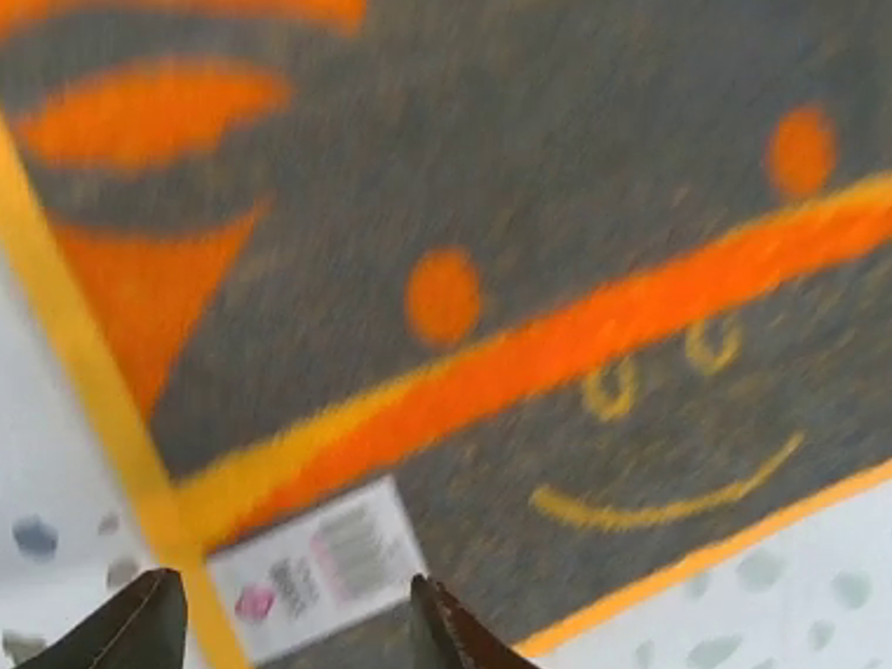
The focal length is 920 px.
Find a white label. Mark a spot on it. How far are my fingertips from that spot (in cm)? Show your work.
Where the fingertips would meet: at (293, 591), depth ≈ 14.8 cm
White label: at (318, 566), depth ≈ 21.7 cm
Ahead = object depth - fingertip depth = 21.7 - 14.8 = 6.9 cm
Right of the fingertips ≈ 0.2 cm
Down from the fingertips ≈ 0.6 cm
Straight-line distance = √(ahead² + right² + down²) = √(6.9² + 0.2² + 0.6²) = 6.9 cm
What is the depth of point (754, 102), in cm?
20.9
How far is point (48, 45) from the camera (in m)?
0.17
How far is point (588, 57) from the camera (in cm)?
19.5
